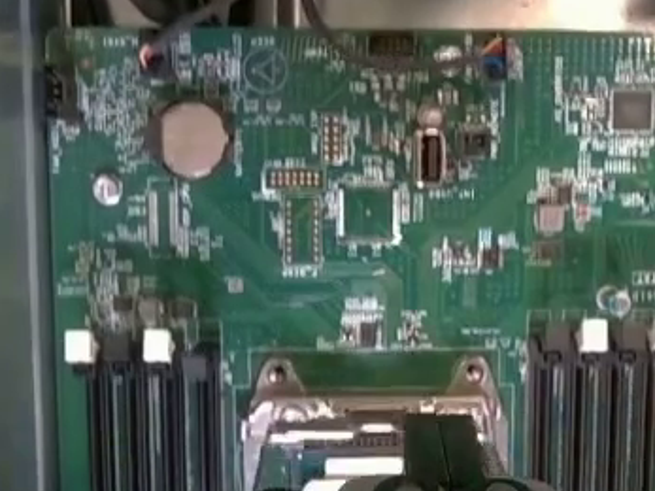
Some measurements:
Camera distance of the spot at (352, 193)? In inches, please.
8.1
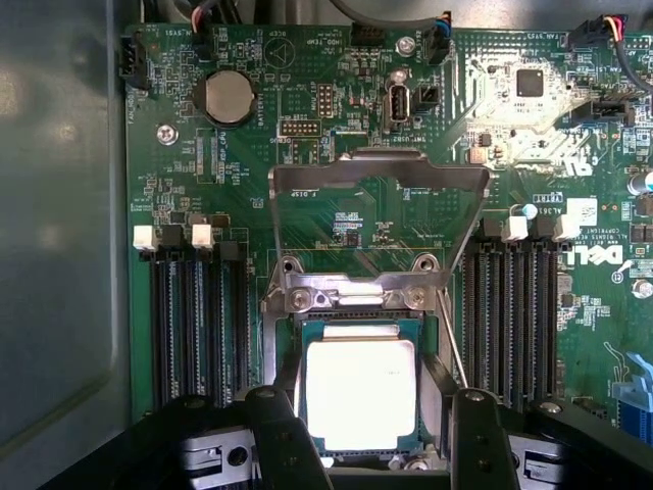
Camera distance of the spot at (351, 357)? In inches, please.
5.9
